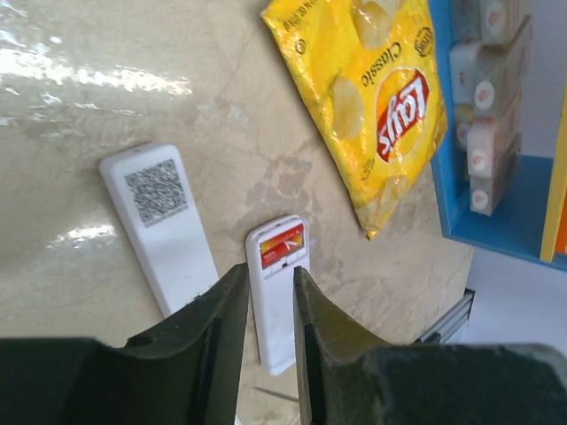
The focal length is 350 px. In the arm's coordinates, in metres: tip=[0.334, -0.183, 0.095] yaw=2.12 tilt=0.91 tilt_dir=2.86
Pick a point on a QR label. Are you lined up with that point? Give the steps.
QR label: at (156, 188)
Going straight down, the gripper lands at: (192, 235)
Offset right in the picture ≈ -0.019 m
Offset up in the picture ≈ 0.030 m
Picture right, in the arm's axes = (cos(yaw), sin(yaw)) = (cos(2.12), sin(2.12)) = (-0.522, 0.853)
Picture up, in the arm's axes = (-sin(yaw), cos(yaw)) = (-0.853, -0.522)
Move = offset right × picture right + offset up × picture up = -0.019 × (-0.522, 0.853) + 0.030 × (-0.853, -0.522) = (-0.016, -0.032) m
Goal = tip + move = (0.334, -0.183) + (-0.016, -0.032) = (0.318, -0.215) m
Length of the move = √((-0.016)² + (-0.032)²) = 0.036 m
Lined up (within 0.02 m)? 0.036 ≥ 0.02, so no
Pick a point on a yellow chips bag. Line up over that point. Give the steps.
Yellow chips bag: at (359, 57)
Going straight down, the gripper lands at: (192, 235)
Offset right in the picture ≈ 0.158 m
Offset up in the picture ≈ 0.111 m
Picture right, in the arm's axes = (cos(yaw), sin(yaw)) = (cos(2.12), sin(2.12)) = (-0.522, 0.853)
Picture up, in the arm's axes = (-sin(yaw), cos(yaw)) = (-0.853, -0.522)
Move = offset right × picture right + offset up × picture up = 0.158 × (-0.522, 0.853) + 0.111 × (-0.853, -0.522) = (-0.177, 0.077) m
Goal = tip + move = (0.334, -0.183) + (-0.177, 0.077) = (0.157, -0.106) m
Length of the move = √((-0.177)² + 0.077²) = 0.193 m
Lined up before moving (within 0.02 m)? 0.193 ≥ 0.02, so no
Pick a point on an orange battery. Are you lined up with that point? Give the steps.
Orange battery: at (290, 245)
Going straight down, the gripper lands at: (192, 235)
Offset right in the picture ≈ 0.085 m
Offset up in the picture ≈ -0.031 m
Picture right, in the arm's axes = (cos(yaw), sin(yaw)) = (cos(2.12), sin(2.12)) = (-0.522, 0.853)
Picture up, in the arm's axes = (-sin(yaw), cos(yaw)) = (-0.853, -0.522)
Move = offset right × picture right + offset up × picture up = 0.085 × (-0.522, 0.853) + (-0.031) × (-0.853, -0.522) = (-0.018, 0.089) m
Goal = tip + move = (0.334, -0.183) + (-0.018, 0.089) = (0.316, -0.094) m
Length of the move = √((-0.018)² + 0.089²) = 0.091 m
Lined up (within 0.02 m)? 0.091 ≥ 0.02, so no
